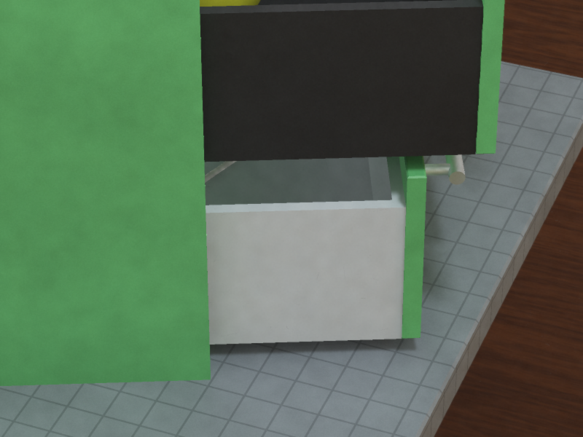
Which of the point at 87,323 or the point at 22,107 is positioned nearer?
the point at 22,107

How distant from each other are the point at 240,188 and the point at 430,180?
5.48 inches

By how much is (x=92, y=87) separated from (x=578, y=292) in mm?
1071

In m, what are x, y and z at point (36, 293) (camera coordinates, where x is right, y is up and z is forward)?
(-0.159, -0.047, 1.495)

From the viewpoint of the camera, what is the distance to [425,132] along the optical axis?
1460mm

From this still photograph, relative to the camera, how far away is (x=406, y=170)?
58.46 inches

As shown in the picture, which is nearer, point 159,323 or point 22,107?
point 22,107

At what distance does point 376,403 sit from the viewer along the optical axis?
1.525 metres

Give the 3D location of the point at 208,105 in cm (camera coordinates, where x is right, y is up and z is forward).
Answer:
(-5.0, 6.8, 144.1)

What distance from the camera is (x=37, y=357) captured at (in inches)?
60.10

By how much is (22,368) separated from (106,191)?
0.495 ft

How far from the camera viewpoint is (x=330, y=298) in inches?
60.43

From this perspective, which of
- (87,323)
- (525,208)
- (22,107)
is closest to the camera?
(22,107)

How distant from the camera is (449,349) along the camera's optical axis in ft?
5.145

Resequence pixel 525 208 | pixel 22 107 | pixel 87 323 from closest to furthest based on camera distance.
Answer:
pixel 22 107 < pixel 87 323 < pixel 525 208

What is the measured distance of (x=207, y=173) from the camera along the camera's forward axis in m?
1.699

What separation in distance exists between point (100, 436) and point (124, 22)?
27.8 cm

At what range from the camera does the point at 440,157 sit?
5.711ft

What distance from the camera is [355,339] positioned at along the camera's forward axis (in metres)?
1.556

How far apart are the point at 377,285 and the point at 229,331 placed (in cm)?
10.1

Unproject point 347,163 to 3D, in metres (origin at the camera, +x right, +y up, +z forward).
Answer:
(0.040, 0.039, 1.709)

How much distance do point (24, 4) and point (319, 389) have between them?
333 mm
